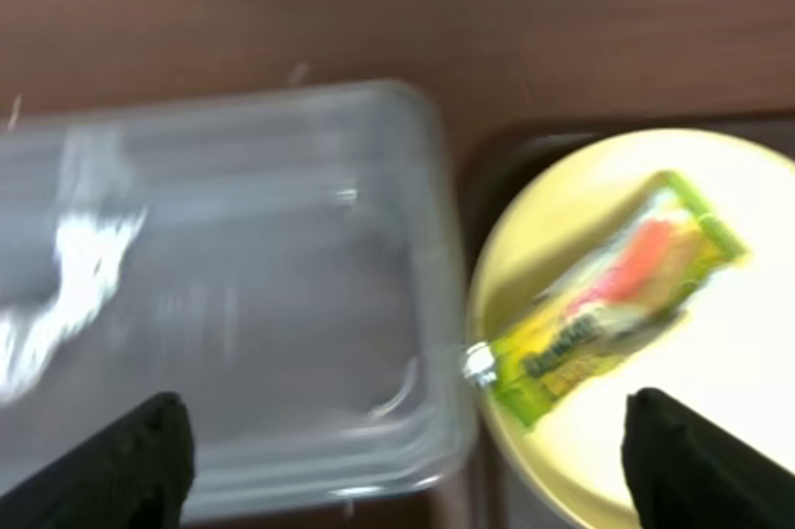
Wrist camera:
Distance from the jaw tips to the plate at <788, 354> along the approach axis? Moving straight along its axis, the tool tip reaches the level of the plate at <788, 354> after 146 millimetres.
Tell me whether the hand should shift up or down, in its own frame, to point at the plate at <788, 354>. In the gripper's frame, pointing straight at the plate at <788, 354> requires the gripper to move down.
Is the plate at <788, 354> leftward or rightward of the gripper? The lateral correction needed for the plate at <788, 354> is to the right.
